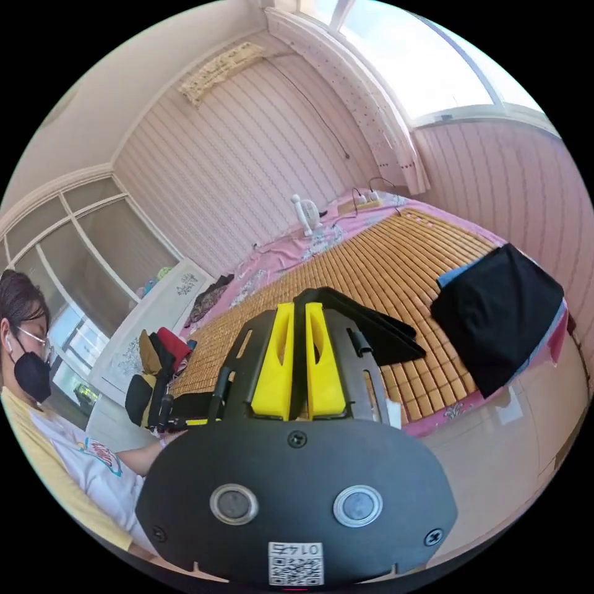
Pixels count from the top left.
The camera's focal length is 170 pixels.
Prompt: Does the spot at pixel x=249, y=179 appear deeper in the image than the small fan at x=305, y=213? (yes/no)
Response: Yes

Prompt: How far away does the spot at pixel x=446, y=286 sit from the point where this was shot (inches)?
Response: 14 in from the camera.

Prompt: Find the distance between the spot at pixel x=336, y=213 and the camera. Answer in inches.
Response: Roughly 55 in.

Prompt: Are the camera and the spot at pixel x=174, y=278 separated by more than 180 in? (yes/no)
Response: No

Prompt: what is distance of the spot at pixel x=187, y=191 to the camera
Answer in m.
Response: I'd estimate 1.66 m.

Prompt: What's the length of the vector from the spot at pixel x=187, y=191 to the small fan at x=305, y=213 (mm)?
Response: About 1651 mm apart.

